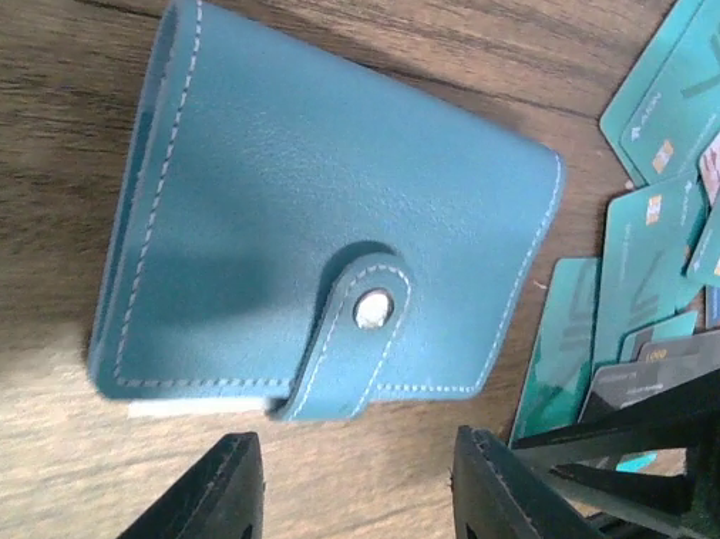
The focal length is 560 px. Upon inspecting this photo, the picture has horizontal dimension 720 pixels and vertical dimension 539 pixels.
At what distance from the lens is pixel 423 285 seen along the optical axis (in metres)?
0.132

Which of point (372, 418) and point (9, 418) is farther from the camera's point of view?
point (372, 418)

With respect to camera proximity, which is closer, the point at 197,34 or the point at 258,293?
the point at 197,34

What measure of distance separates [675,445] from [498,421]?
0.184ft

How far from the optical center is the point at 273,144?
10.1 centimetres

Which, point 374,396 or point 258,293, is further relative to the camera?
point 374,396

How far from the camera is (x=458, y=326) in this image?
144 millimetres

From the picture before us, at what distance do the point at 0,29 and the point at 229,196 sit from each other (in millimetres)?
46

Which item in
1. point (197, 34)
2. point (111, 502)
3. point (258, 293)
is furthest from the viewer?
point (111, 502)

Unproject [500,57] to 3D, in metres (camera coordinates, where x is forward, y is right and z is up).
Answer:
(0.149, 0.038, 0.057)

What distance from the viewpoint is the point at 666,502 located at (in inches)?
7.69

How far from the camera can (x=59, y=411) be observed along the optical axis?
0.383ft

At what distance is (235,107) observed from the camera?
9.5 centimetres

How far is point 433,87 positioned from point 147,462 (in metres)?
0.115

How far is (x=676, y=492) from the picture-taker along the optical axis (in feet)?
0.651

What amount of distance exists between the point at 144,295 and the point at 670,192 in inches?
7.72

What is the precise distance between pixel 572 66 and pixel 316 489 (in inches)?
5.77

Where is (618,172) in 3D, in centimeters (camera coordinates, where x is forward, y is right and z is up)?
(19.3, 9.0, 3.4)

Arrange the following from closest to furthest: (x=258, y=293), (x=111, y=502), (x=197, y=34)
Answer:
(x=197, y=34), (x=258, y=293), (x=111, y=502)

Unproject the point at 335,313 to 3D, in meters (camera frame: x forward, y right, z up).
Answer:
(0.117, -0.005, -0.009)

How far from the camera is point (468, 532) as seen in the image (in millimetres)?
88

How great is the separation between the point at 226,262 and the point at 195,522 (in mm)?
51

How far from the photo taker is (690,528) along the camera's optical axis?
191 millimetres
